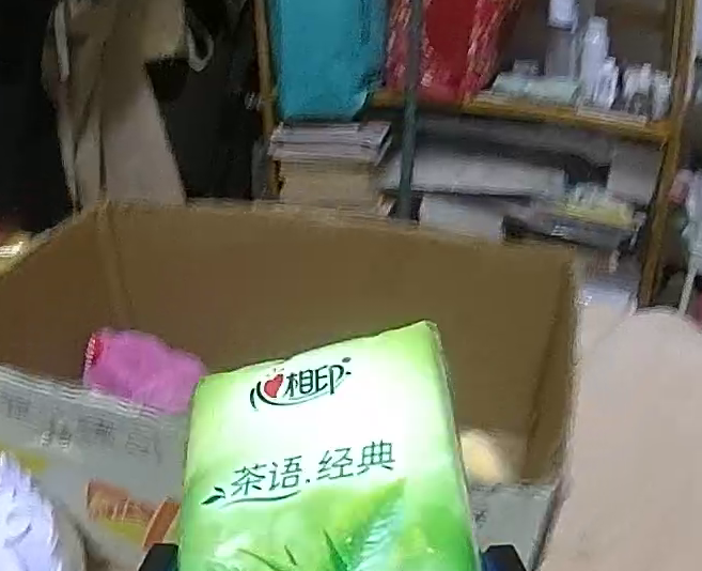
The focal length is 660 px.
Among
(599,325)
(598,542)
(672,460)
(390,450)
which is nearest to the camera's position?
(390,450)

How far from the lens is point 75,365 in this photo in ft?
1.07

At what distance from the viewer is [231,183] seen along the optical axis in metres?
1.21

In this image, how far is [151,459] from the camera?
20.0cm

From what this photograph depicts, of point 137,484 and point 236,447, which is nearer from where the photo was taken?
point 236,447

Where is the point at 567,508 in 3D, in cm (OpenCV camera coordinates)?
(10.6, 10.5, 29.5)

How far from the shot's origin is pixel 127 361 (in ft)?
1.02

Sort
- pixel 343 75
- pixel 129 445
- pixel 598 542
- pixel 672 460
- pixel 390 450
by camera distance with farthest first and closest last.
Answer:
1. pixel 343 75
2. pixel 672 460
3. pixel 598 542
4. pixel 129 445
5. pixel 390 450

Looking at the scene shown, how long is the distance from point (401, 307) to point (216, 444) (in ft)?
0.66

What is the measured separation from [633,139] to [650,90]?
0.295 feet

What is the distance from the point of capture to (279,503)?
101 mm

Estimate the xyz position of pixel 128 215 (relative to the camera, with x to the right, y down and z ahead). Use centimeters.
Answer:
(-11.6, -3.9, 33.3)

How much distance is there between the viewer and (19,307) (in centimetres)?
28.2

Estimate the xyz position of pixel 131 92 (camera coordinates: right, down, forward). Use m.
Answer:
(-0.366, -0.338, 1.052)

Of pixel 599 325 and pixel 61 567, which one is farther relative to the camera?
pixel 599 325

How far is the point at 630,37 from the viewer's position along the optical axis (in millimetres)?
1063

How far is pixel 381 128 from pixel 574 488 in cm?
84.4

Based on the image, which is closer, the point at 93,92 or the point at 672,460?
the point at 672,460

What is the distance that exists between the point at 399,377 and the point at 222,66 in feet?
3.81

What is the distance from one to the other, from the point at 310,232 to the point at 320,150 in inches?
31.76

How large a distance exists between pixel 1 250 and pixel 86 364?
88.9cm

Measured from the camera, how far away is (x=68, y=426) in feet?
0.67

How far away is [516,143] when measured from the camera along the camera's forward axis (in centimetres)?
107.5
